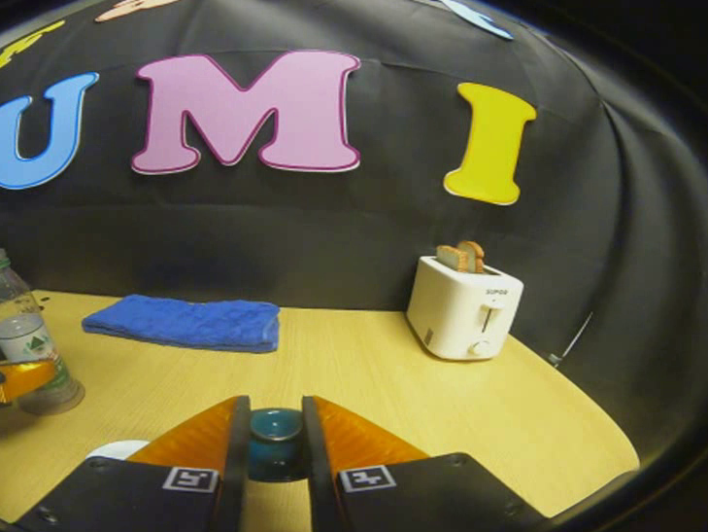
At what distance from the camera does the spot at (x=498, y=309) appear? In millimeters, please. Around 377 millimeters.
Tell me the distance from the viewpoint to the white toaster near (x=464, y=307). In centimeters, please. Around 38.2 centimeters.
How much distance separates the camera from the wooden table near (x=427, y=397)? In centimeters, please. Around 32.4 centimeters.
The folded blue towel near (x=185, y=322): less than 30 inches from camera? Yes.
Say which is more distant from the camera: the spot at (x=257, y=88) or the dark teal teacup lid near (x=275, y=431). The spot at (x=257, y=88).
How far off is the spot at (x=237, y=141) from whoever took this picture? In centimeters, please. Around 38.8 centimeters.
